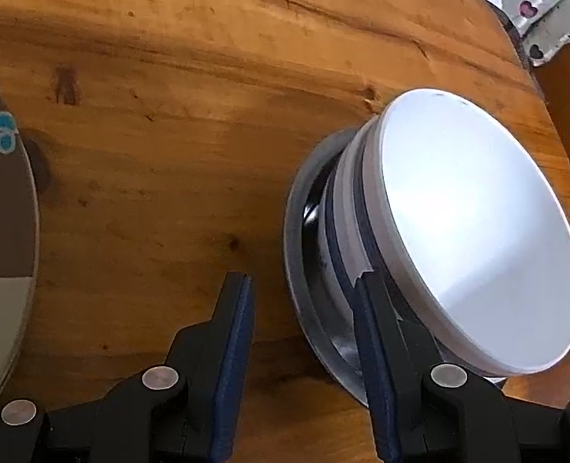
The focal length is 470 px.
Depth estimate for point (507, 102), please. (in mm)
I'd estimate 371 mm.
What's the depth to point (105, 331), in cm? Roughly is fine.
The depth is 15 cm.
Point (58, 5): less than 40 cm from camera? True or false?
true
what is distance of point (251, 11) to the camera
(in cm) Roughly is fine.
Roughly 25 cm.
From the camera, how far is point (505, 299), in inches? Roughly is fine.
Somewhere near 6 in.
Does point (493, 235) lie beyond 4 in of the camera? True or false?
true
